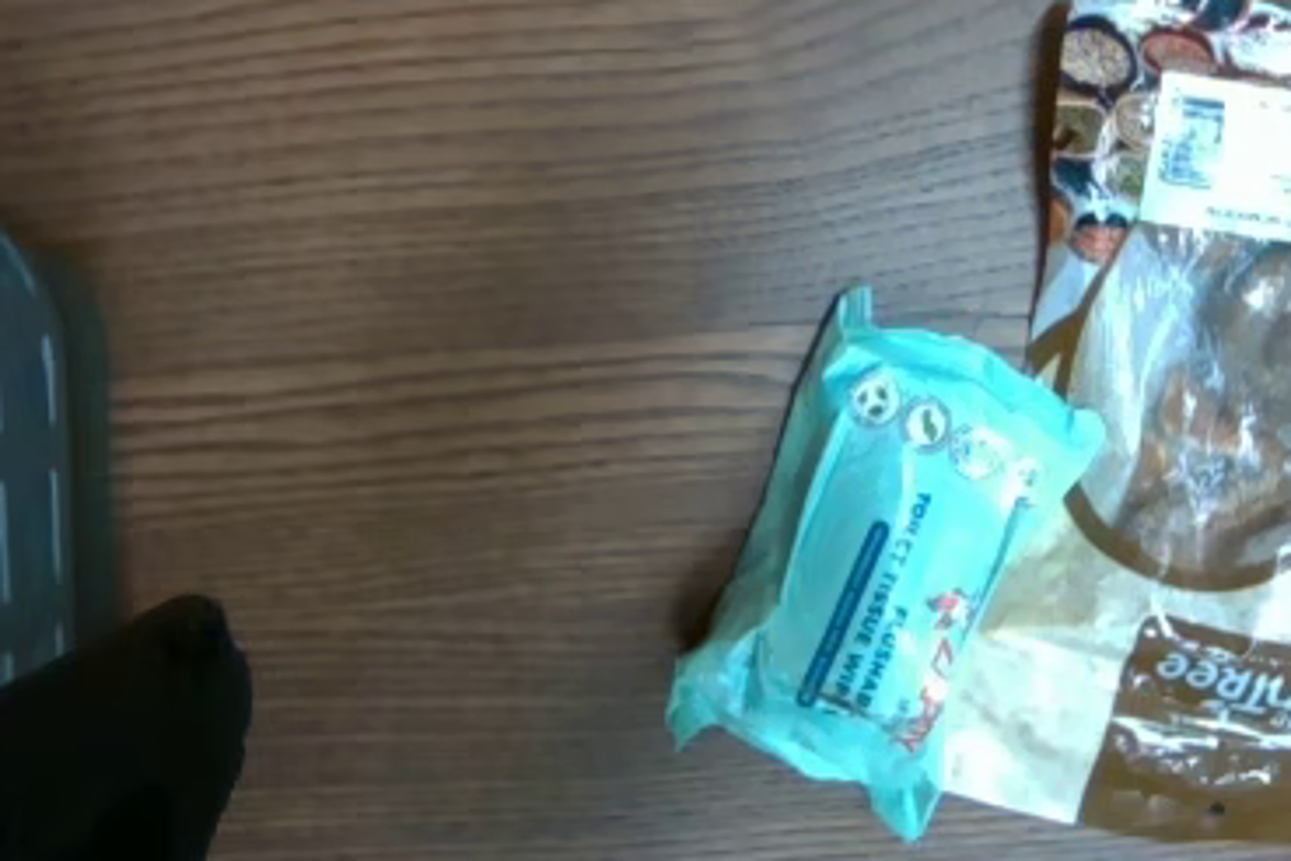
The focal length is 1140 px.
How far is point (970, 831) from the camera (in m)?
0.31
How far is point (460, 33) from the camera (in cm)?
32.0
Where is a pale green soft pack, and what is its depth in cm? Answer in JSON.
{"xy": [932, 456], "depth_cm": 29.2}
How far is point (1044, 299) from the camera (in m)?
0.32
